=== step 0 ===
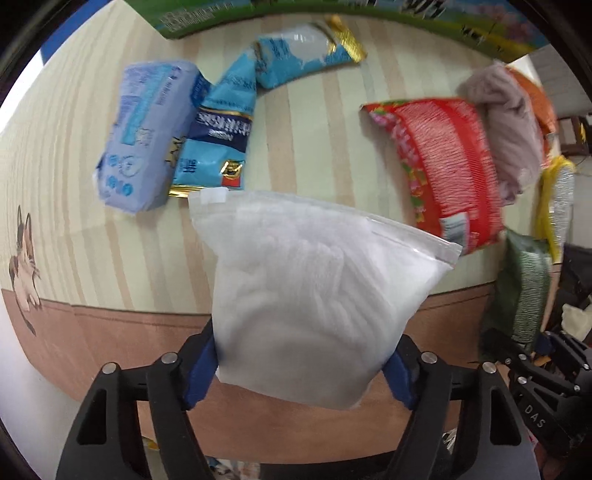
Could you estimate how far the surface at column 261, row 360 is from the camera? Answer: 92 millimeters
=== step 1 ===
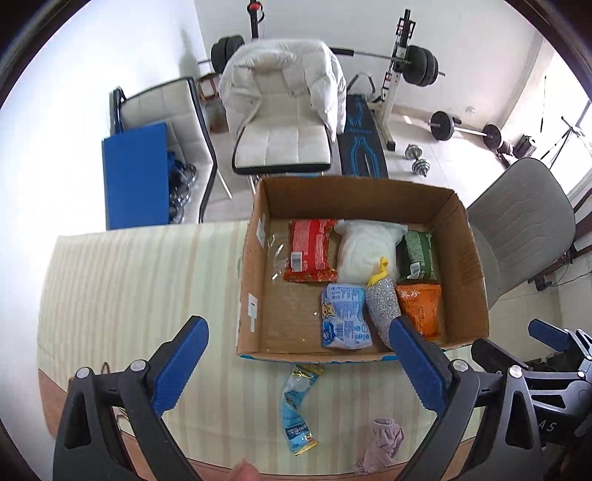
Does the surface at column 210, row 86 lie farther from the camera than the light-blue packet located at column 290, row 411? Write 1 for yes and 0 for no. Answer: 1
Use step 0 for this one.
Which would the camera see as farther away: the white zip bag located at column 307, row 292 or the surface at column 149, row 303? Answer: The surface at column 149, row 303
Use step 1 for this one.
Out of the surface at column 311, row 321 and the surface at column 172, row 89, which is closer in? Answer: The surface at column 311, row 321
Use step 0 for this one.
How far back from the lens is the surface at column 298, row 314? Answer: 87 millimeters
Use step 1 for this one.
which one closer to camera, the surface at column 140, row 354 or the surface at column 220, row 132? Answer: The surface at column 140, row 354
